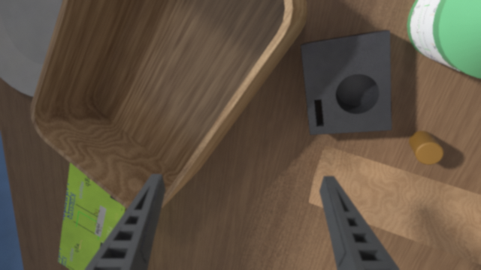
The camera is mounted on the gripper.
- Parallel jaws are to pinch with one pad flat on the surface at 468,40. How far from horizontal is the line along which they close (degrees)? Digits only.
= 36
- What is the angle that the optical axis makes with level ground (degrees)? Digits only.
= 63
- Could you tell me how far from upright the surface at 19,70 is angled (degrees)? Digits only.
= 68
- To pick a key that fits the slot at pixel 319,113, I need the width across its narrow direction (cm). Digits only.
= 0.6
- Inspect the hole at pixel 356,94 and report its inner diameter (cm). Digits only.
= 3.4
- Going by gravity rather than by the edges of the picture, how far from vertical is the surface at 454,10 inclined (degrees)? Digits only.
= 36
